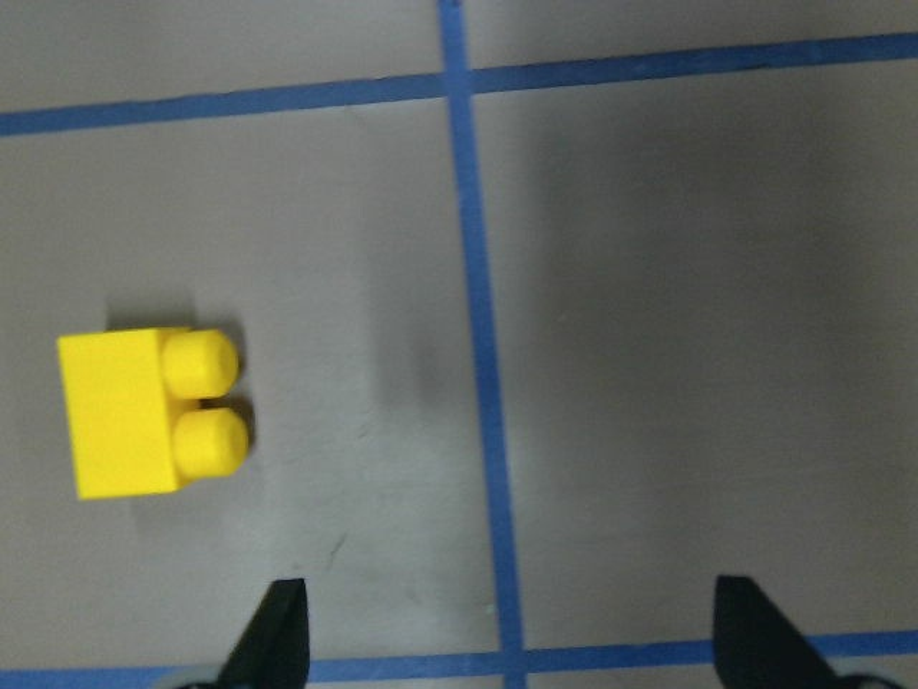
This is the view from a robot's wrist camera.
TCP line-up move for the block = Left 12.9 cm and up 1.5 cm.
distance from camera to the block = 24.2 cm.
